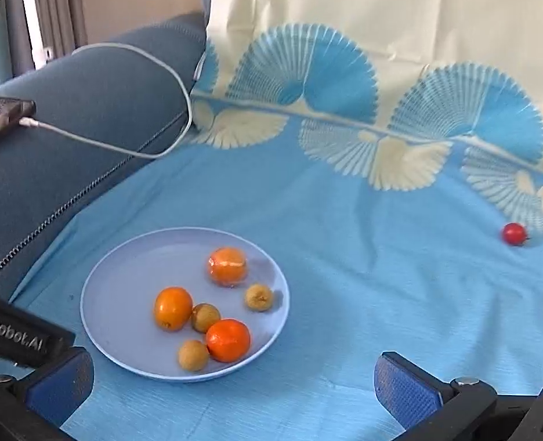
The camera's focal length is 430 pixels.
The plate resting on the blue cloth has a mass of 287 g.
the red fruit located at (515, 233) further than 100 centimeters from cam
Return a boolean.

false

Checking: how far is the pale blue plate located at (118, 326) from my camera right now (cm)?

around 37.5 centimeters

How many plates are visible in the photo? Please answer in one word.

One

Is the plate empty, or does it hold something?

It holds several round items.

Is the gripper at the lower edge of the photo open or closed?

It is open.

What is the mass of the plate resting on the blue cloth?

The mass of the plate is 287 g.

